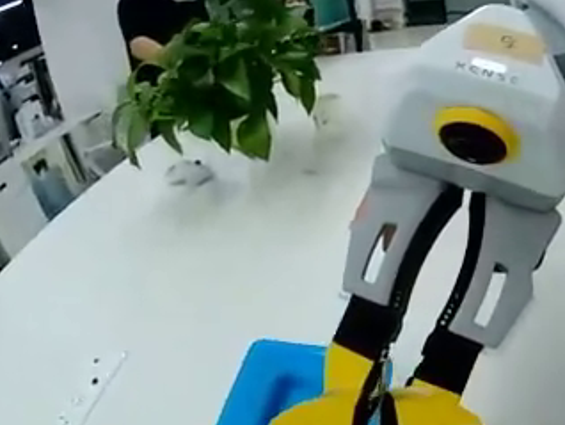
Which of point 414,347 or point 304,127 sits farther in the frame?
point 304,127

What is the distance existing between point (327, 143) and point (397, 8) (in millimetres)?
6153

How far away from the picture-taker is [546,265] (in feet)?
1.10

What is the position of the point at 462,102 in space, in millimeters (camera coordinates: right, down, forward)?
(50, -32, 94)

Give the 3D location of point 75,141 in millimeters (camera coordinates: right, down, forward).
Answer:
(-1786, -587, 2795)

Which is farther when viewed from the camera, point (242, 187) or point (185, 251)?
point (242, 187)

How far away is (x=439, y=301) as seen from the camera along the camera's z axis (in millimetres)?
352

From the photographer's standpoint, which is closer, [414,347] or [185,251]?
[414,347]

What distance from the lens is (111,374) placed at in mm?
392

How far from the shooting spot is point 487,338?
4.75 inches

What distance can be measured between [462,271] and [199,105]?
1.648 ft

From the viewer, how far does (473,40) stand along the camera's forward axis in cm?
9.4

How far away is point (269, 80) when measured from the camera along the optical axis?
56.9 centimetres

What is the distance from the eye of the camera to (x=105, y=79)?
2.88m

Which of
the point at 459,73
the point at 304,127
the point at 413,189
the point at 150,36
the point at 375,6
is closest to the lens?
the point at 459,73

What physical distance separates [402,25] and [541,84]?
6726 millimetres

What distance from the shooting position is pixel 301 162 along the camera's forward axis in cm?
72.0

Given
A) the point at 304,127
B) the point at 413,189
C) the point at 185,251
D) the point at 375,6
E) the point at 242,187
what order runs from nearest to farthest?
the point at 413,189
the point at 185,251
the point at 242,187
the point at 304,127
the point at 375,6

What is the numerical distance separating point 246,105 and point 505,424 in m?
0.54

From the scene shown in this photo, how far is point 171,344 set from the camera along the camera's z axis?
41.1 centimetres

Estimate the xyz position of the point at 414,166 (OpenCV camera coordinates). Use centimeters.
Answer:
(5.3, -1.9, 14.4)

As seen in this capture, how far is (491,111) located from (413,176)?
2.48 inches

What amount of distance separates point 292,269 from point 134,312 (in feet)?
0.76
